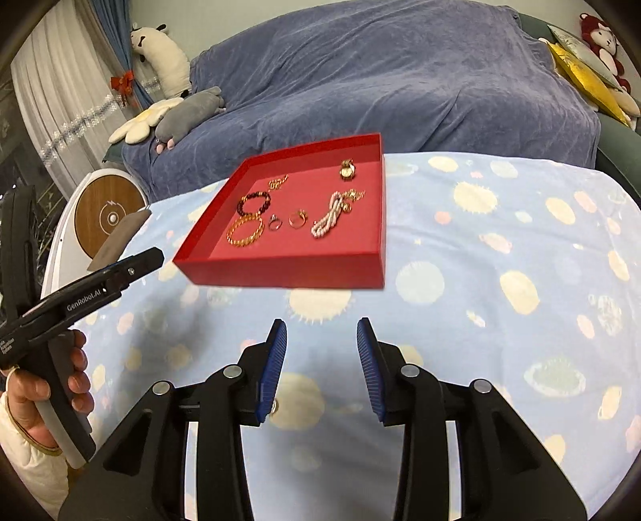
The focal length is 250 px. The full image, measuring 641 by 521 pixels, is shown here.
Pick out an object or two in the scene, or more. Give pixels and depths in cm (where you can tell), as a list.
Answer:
- small gold chain (277, 183)
- gold chain bracelet (245, 231)
- small watch (347, 169): 34.2 cm
- red tray (281, 269): 22.5 cm
- pearl necklace (331, 219)
- dark bead bracelet (253, 202)

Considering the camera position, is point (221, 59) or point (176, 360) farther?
point (221, 59)

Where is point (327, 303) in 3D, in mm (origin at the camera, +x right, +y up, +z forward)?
(6, -40, 228)

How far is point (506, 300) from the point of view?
17.4 cm

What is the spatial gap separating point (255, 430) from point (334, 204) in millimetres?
256

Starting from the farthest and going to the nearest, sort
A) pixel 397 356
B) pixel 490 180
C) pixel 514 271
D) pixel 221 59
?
pixel 221 59, pixel 490 180, pixel 514 271, pixel 397 356

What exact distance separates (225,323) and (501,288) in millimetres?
277

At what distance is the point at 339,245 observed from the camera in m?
0.270

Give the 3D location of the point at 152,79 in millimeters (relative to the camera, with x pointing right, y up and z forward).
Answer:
(-1343, 1442, 1213)

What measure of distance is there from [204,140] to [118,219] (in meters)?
0.594

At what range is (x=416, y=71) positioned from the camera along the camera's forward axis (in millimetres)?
738

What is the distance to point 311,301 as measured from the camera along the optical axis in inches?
9.24

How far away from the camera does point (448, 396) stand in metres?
0.065

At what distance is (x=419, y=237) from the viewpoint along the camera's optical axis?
0.248 meters

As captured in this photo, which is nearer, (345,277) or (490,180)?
(345,277)

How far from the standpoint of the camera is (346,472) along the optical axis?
127 millimetres

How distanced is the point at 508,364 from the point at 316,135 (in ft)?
2.662

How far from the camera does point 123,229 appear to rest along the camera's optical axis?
19.22 inches
